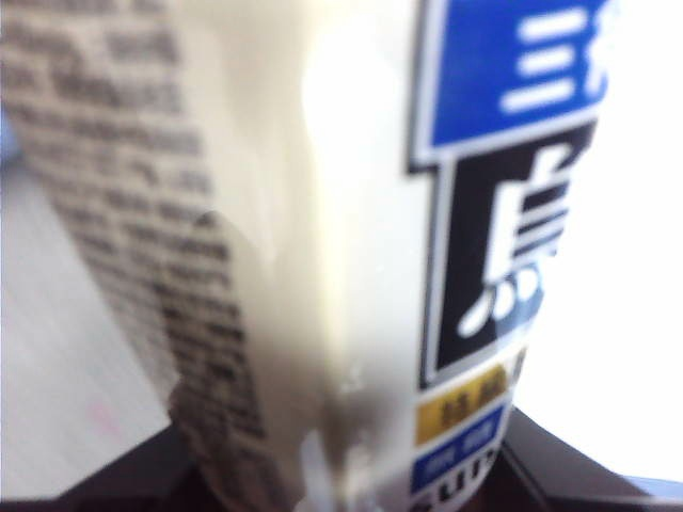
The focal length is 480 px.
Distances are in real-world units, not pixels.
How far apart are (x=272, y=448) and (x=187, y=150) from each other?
40mm

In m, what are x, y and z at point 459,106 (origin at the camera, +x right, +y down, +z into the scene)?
(0.011, -0.014, 0.047)

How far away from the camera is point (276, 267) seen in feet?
0.172

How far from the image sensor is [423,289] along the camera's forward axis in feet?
0.180

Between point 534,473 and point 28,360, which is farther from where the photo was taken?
point 28,360

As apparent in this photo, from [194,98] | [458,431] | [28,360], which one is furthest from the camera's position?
[28,360]

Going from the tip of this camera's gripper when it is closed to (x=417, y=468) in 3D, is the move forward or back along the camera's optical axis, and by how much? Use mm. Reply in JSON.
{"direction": "back", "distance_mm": 56}

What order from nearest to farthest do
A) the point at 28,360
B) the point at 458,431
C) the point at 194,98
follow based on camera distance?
the point at 194,98 → the point at 458,431 → the point at 28,360

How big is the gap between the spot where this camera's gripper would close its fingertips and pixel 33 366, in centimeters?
18.3

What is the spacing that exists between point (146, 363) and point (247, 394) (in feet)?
0.065

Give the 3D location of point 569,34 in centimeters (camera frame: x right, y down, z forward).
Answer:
(2.1, -2.1, 4.7)

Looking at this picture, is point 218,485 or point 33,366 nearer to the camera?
point 218,485

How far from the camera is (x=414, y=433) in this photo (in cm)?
6.4

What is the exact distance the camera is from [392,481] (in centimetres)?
6.6

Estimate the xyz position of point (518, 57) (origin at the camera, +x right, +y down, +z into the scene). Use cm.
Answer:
(1.6, -1.9, 4.6)

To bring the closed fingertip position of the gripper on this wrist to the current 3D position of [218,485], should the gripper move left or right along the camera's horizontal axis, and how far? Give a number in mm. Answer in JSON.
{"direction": "left", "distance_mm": 22}

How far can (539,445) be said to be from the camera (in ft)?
0.259

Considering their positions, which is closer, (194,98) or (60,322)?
(194,98)

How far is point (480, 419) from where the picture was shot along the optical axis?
70mm

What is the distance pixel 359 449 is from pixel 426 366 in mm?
14

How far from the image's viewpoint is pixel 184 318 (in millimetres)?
60

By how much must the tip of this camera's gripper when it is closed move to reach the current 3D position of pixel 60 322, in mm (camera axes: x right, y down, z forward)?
(-143, 4, 114)

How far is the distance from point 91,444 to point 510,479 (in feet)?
0.773

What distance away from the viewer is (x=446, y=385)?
0.063 m

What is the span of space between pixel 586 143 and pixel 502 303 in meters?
0.021

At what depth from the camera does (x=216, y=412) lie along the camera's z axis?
0.217ft

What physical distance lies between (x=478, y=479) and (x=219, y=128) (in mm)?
68
